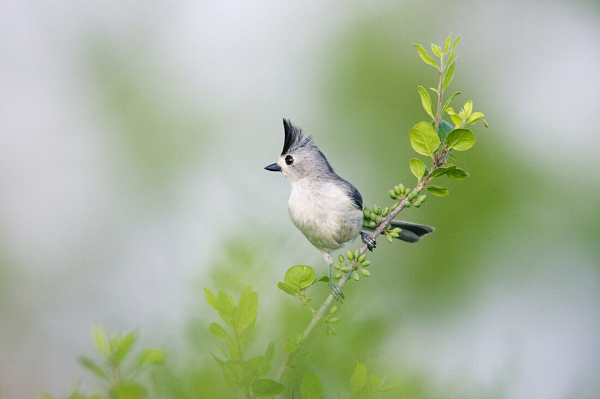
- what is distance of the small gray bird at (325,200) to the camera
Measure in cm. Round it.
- 49cm
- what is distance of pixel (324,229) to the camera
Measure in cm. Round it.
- 45cm
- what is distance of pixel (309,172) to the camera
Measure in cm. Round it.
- 52cm
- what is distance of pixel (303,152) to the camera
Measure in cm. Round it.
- 52cm
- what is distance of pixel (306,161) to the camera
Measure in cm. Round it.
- 52cm
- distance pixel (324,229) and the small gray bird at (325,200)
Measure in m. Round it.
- 0.04m
